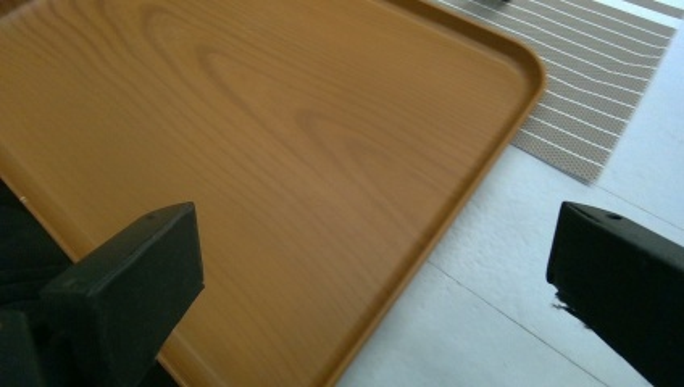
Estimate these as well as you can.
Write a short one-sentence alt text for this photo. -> A brown wood-grain tray lies on a pale surface beside a striped mat, seen between two dark gripper fingers.
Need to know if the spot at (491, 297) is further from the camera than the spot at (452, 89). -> no
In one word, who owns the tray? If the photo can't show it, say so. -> Unknown
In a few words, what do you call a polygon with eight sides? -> An octagon
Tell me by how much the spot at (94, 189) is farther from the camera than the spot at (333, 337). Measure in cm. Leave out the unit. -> 4
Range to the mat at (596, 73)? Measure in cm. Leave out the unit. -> 23
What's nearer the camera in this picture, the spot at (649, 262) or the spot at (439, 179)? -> spot at (649, 262)
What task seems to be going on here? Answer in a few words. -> Unclear; perhaps reaching toward a tray
